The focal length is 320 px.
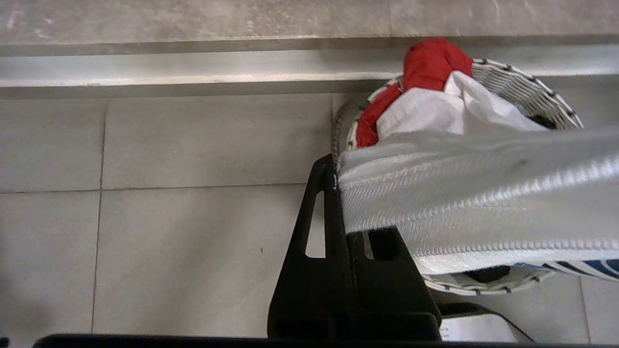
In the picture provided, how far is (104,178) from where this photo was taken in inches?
30.52

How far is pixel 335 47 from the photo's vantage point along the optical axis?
606 millimetres

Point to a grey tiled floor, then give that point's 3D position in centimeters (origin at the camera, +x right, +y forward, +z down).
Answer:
(193, 144), at (-29.6, 79.5, -8.3)

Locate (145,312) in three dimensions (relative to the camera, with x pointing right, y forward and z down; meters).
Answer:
(-0.378, 0.716, 0.310)

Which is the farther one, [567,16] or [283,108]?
[283,108]

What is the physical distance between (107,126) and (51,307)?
444 mm

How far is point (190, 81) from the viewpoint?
2.557ft

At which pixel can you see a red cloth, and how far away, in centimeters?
(430, 63), 46.8 centimeters

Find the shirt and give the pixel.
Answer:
[459,202]

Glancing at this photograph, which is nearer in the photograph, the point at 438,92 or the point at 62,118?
the point at 438,92

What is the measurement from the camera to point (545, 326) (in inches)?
28.57

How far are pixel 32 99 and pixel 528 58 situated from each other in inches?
46.38

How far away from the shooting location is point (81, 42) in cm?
56.3

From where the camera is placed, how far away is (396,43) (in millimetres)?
595

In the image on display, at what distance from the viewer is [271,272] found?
736 millimetres

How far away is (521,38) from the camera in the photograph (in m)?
0.589

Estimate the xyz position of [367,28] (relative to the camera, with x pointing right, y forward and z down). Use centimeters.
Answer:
(10.6, 58.0, -27.5)

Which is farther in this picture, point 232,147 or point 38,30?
point 232,147

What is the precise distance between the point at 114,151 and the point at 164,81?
0.717 ft

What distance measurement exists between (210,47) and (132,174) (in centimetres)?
39.4
